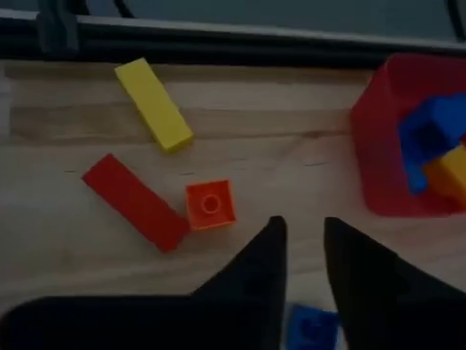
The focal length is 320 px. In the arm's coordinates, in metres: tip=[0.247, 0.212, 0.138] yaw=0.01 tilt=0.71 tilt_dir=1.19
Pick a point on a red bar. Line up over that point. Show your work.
Red bar: at (137, 202)
Spot straight below the gripper: (234, 255)
Gap right in the picture: about -0.071 m
Gap up in the picture: about 0.033 m
Picture right, in the arm's axes = (cos(yaw), sin(yaw)) = (cos(0.01), sin(0.01)) = (1.000, 0.010)
Picture up, in the arm's axes = (-sin(yaw), cos(yaw)) = (-0.010, 1.000)
Move = gap right * picture right + gap up * picture up = -0.071 * (1.000, 0.010) + 0.033 * (-0.010, 1.000) = (-0.071, 0.032) m
Goal = tip + move = (0.247, 0.212) + (-0.071, 0.032) = (0.176, 0.244) m
Length of the move = sqrt((-0.071)^2 + 0.032^2) = 0.078 m
Already lined up (within 0.02 m)? 0.078 >= 0.02, so no
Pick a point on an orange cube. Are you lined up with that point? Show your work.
Orange cube: at (209, 206)
Spot straight below the gripper: (234, 255)
Gap right in the picture: about -0.024 m
Gap up in the picture: about 0.031 m
Picture right, in the arm's axes = (cos(yaw), sin(yaw)) = (cos(0.01), sin(0.01)) = (1.000, 0.010)
Picture up, in the arm's axes = (-sin(yaw), cos(yaw)) = (-0.010, 1.000)
Move = gap right * picture right + gap up * picture up = -0.024 * (1.000, 0.010) + 0.031 * (-0.010, 1.000) = (-0.024, 0.031) m
Goal = tip + move = (0.247, 0.212) + (-0.024, 0.031) = (0.223, 0.243) m
Length of the move = sqrt((-0.024)^2 + 0.031^2) = 0.039 m
Lined up (within 0.02 m)? 0.039 >= 0.02, so no
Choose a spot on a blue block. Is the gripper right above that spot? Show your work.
Blue block: at (312, 326)
Spot straight below the gripper: (234, 255)
Gap right in the picture: about 0.057 m
Gap up in the picture: about -0.051 m
Picture right, in the arm's axes = (cos(yaw), sin(yaw)) = (cos(0.01), sin(0.01)) = (1.000, 0.010)
Picture up, in the arm's axes = (-sin(yaw), cos(yaw)) = (-0.010, 1.000)
Move = gap right * picture right + gap up * picture up = 0.057 * (1.000, 0.010) + (-0.051) * (-0.010, 1.000) = (0.058, -0.050) m
Goal = tip + move = (0.247, 0.212) + (0.058, -0.050) = (0.305, 0.162) m
Length of the move = sqrt(0.058^2 + (-0.050)^2) = 0.077 m
Lined up (within 0.02 m)? 0.077 >= 0.02, so no
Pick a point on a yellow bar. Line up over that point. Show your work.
Yellow bar: at (155, 103)
Spot straight below the gripper: (234, 255)
Gap right in the picture: about -0.067 m
Gap up in the picture: about 0.107 m
Picture right, in the arm's axes = (cos(yaw), sin(yaw)) = (cos(0.01), sin(0.01)) = (1.000, 0.010)
Picture up, in the arm's axes = (-sin(yaw), cos(yaw)) = (-0.010, 1.000)
Move = gap right * picture right + gap up * picture up = -0.067 * (1.000, 0.010) + 0.107 * (-0.010, 1.000) = (-0.068, 0.106) m
Goal = tip + move = (0.247, 0.212) + (-0.068, 0.106) = (0.179, 0.318) m
Length of the move = sqrt((-0.068)^2 + 0.106^2) = 0.126 m
Already lined up (within 0.02 m)? 0.126 >= 0.02, so no
